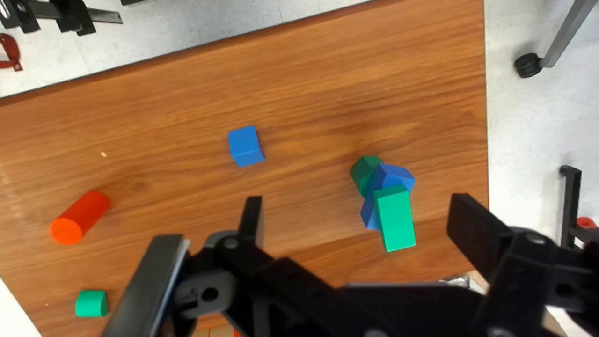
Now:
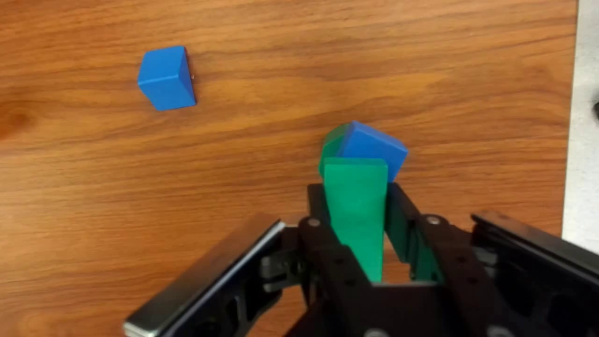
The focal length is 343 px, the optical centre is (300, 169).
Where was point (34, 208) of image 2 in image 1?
hidden
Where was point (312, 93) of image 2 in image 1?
[339, 143]
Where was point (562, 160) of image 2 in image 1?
[485, 160]
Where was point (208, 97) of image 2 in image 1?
[272, 154]
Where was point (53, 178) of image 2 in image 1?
[167, 219]
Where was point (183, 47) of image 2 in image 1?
[254, 127]
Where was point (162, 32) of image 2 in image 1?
[238, 118]
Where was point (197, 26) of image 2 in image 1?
[261, 112]
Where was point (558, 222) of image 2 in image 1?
[485, 194]
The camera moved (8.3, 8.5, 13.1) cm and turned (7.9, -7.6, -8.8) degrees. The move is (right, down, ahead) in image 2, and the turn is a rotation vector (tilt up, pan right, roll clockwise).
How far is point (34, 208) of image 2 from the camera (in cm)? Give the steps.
In image 1: hidden, so can't triangulate
Depth by eye ≈ 28.0 cm
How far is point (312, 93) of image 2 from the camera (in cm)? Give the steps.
In image 1: (339, 143)
Lens distortion: small
Corrected for the turn = (339, 143) rotated by (-7.9, 7.6, 8.8) degrees = (386, 200)
Parallax in y = 200 - 93 = 107 px
Pixels from centre = 200 - 169 = 31 px
Depth = (focal length × move down - pixels from centre × move ahead) / parallax = (343 × 8.5 - 31 × 13.1) / 107 = (2915.5 - 406.1) / 107 = 2509.4 / 107 = 23.5 cm
